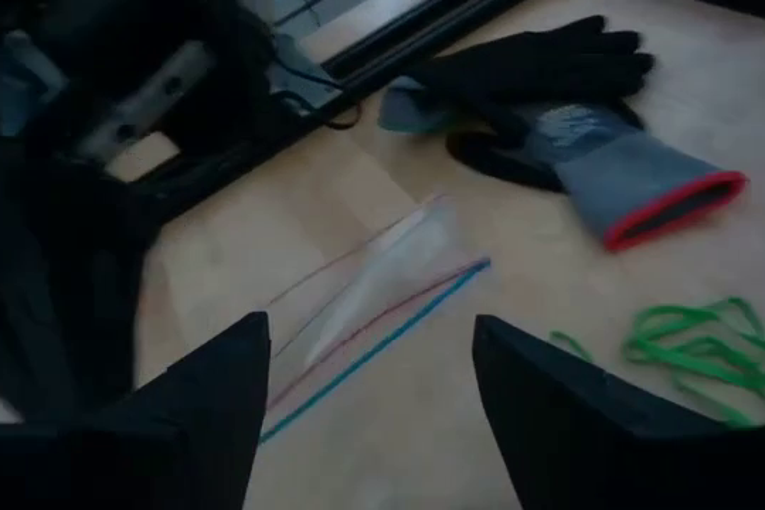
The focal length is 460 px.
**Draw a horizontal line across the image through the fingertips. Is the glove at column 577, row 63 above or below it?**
The glove at column 577, row 63 appears above the fingertips in the image.

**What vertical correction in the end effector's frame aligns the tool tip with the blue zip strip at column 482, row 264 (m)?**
It's 0.060 meters down in the gripper's frame.

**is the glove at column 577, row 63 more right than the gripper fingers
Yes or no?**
yes

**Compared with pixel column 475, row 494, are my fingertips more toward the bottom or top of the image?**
The fingertips are closer to the top edge than pixel column 475, row 494.

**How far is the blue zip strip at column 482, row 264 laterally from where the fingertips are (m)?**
Estimate: 0.097 meters to the right.

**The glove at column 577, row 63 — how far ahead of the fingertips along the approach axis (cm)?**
Approx. 29.1 centimeters.

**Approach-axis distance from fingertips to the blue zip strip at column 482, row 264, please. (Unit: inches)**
That'd be 7.8 inches.

